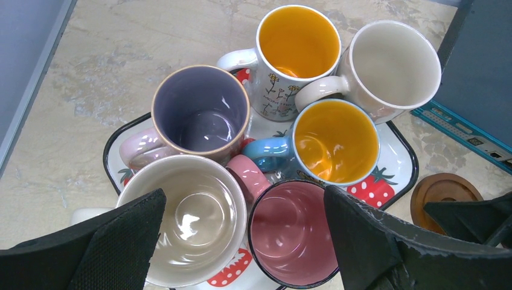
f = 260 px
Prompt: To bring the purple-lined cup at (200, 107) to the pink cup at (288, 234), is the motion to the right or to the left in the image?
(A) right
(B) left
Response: (A)

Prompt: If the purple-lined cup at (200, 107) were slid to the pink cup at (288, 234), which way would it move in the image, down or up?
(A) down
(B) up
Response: (A)

